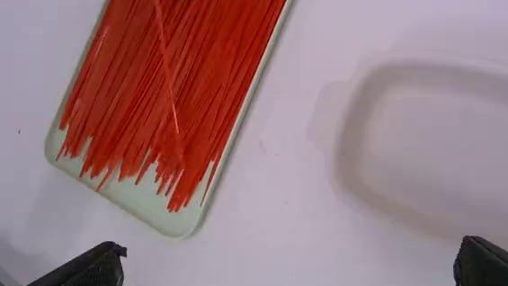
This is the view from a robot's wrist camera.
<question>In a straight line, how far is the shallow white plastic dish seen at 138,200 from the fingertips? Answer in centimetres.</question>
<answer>36.0 cm</answer>
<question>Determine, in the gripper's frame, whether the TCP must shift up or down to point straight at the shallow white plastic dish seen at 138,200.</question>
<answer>down</answer>
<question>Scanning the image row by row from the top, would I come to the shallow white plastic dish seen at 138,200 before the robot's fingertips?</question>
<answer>yes</answer>
